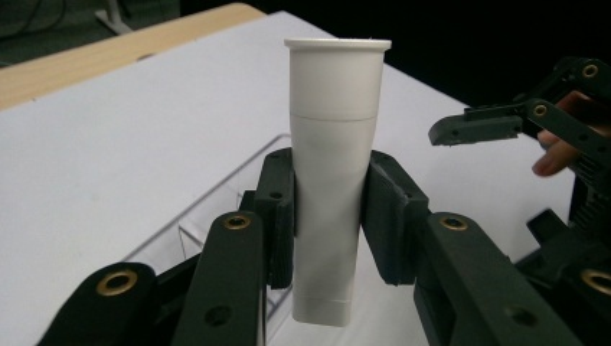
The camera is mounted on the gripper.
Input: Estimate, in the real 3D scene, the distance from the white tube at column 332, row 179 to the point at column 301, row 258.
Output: 30 mm
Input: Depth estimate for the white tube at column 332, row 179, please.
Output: 93 mm
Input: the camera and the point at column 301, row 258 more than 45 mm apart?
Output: Yep
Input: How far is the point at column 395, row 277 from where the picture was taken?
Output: 84 mm
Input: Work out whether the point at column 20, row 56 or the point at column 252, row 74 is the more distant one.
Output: The point at column 20, row 56
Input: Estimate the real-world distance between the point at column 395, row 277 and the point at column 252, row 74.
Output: 369 mm
